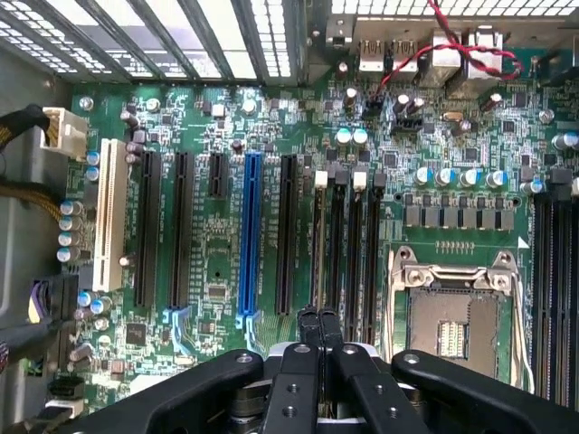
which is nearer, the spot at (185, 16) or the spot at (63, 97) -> spot at (185, 16)
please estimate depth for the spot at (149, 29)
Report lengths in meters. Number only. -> 0.156
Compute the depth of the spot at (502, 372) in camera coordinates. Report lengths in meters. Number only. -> 0.196
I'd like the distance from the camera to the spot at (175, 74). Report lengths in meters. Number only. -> 0.203
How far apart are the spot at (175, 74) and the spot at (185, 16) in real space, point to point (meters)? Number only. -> 0.061
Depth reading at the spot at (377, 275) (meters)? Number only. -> 0.201
